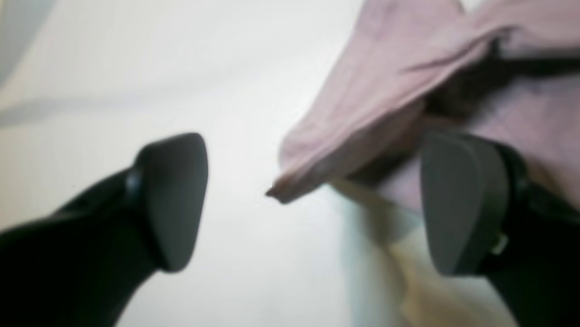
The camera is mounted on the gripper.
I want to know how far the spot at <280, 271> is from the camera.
19.9 cm
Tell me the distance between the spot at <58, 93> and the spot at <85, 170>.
9.5 cm
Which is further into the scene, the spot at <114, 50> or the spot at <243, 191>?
the spot at <114, 50>
